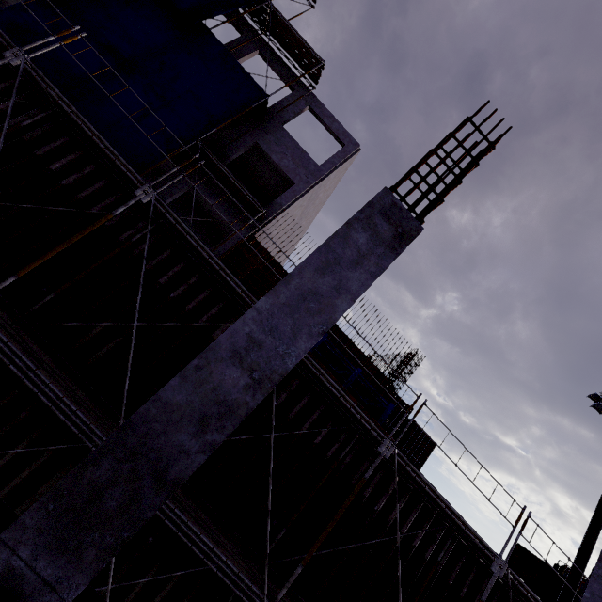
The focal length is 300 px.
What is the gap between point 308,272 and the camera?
2707 millimetres

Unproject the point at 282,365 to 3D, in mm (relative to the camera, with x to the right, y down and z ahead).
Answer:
(-152, 533, 2488)

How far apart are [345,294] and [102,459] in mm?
2209

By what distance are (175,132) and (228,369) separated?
1319 cm

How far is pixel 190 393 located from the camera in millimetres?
2266

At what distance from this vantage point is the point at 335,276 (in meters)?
2.77

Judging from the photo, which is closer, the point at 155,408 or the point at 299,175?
the point at 155,408

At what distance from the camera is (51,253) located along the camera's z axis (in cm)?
596

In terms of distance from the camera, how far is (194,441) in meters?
2.21

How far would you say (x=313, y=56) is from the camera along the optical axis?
1541 centimetres

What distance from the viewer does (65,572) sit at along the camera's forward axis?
6.19 feet

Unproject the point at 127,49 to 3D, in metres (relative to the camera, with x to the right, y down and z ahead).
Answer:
(-7.15, -10.36, 12.40)

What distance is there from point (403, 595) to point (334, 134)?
19080mm

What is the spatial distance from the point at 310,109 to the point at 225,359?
17984 millimetres

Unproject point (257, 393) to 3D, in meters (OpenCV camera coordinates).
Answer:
(-0.35, 0.74, 2.39)

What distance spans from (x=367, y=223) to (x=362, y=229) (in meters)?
0.09

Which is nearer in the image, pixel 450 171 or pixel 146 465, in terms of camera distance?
pixel 146 465

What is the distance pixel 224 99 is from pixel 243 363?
1451 centimetres

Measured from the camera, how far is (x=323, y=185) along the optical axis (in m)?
17.0

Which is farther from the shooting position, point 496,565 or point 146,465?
point 496,565

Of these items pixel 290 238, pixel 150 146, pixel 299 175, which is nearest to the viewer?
pixel 150 146

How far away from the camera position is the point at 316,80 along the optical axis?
637 inches

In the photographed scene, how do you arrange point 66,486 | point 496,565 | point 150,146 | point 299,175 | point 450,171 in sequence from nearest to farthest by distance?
point 66,486
point 450,171
point 496,565
point 150,146
point 299,175
